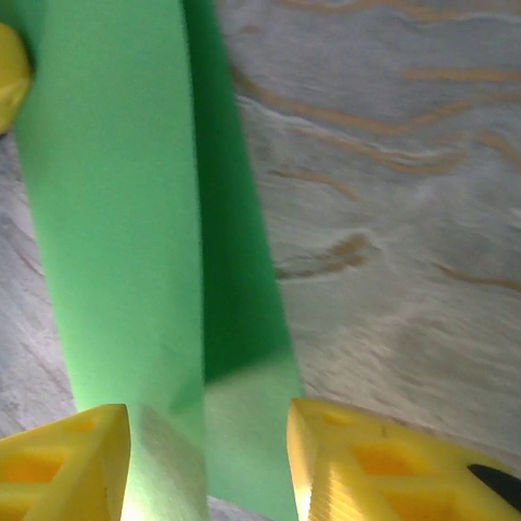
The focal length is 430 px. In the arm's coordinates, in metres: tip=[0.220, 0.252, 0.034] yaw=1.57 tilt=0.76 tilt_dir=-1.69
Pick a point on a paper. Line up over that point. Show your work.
Paper: at (127, 217)
Where the gripper would land: (263, 379)
Gap right in the image ≈ -0.047 m
Gap up in the image ≈ 0.035 m
Image right, in the arm's axes = (cos(yaw), sin(yaw)) = (cos(1.57), sin(1.57)) = (0.001, 1.000)
Image up, in the arm's axes = (-sin(yaw), cos(yaw)) = (-1.000, 0.001)
Move = gap right × image right + gap up × image up = -0.047 × (0.001, 1.000) + 0.035 × (-1.000, 0.001) = (-0.035, -0.047) m
Goal = tip + move = (0.220, 0.252) + (-0.035, -0.047) = (0.185, 0.205) m
Length of the move = √((-0.035)² + (-0.047)²) = 0.059 m
Lined up already (within 0.02 m)? 0.059 ≥ 0.02, so no
